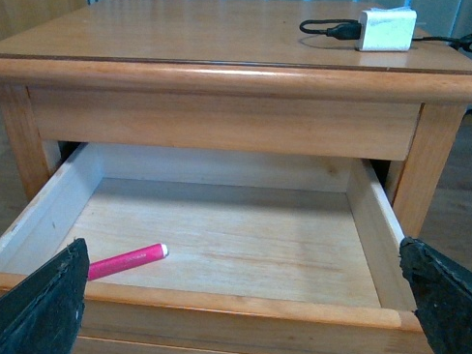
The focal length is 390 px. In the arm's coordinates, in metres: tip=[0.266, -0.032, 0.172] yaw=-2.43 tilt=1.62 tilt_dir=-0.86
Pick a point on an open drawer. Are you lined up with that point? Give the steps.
Open drawer: pixel (228, 308)
Spot straight below the gripper: below the picture
Gap right in the picture ≈ 0.001 m
Gap up in the picture ≈ 0.087 m
Picture right, in the arm's axes = (cos(yaw), sin(yaw)) = (cos(-2.43), sin(-2.43)) = (-0.757, -0.653)
Picture up, in the arm's axes = (-sin(yaw), cos(yaw)) = (0.653, -0.757)
Move = gap right × picture right + gap up × picture up = 0.001 × (-0.757, -0.653) + 0.087 × (0.653, -0.757) = (0.056, -0.067) m
Target = tip + move = (0.266, -0.032) + (0.056, -0.067) = (0.322, -0.099) m
Length of the move = √(0.056² + (-0.067)²) = 0.087 m
Lined up (within 0.02 m)? 0.087 ≥ 0.02, so no
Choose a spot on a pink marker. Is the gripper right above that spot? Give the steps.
Pink marker: pixel (127, 260)
Spot straight below the gripper: below the picture
Gap right in the picture ≈ -0.095 m
Gap up in the picture ≈ 0.225 m
Picture right, in the arm's axes = (cos(yaw), sin(yaw)) = (cos(-2.43), sin(-2.43)) = (-0.757, -0.653)
Picture up, in the arm's axes = (-sin(yaw), cos(yaw)) = (0.653, -0.757)
Move = gap right × picture right + gap up × picture up = -0.095 × (-0.757, -0.653) + 0.225 × (0.653, -0.757) = (0.219, -0.108) m
Target = tip + move = (0.266, -0.032) + (0.219, -0.108) = (0.485, -0.140) m
Length of the move = √(0.219² + (-0.108)²) = 0.244 m
Lined up (within 0.02 m)? 0.244 ≥ 0.02, so no
